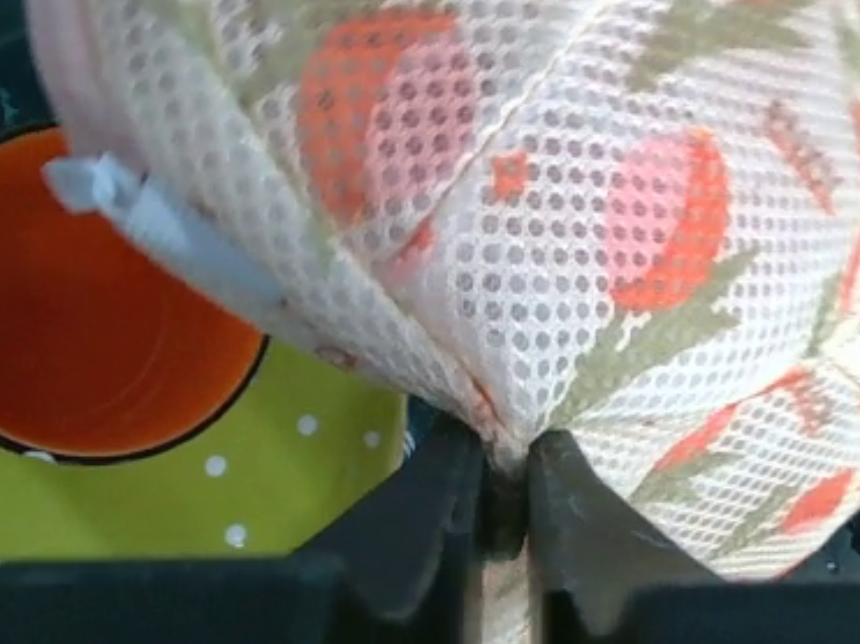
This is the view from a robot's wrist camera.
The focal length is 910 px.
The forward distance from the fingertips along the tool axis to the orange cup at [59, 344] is 94 millimeters.
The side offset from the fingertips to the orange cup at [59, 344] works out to 148 millimeters left.
